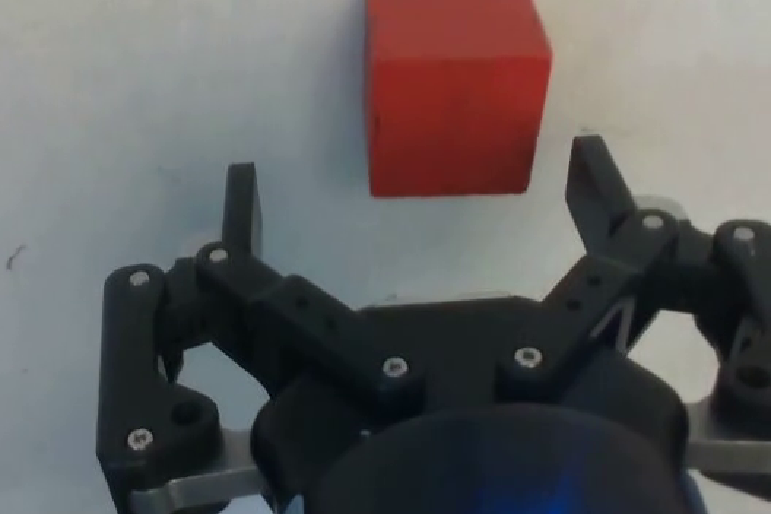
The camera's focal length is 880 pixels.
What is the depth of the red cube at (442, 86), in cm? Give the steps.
Actual size ≈ 5.0 cm
Opposite edges: (367, 88), (547, 84)
Apparent size = √((547 − 367)² + (88 − 84)²) = 180 px
Distance = focal length × actual size ÷ apparent size = 880 × 5.0 ÷ 180 = 24.4 cm
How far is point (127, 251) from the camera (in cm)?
35.9
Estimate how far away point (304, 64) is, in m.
0.302
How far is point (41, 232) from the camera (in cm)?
35.2
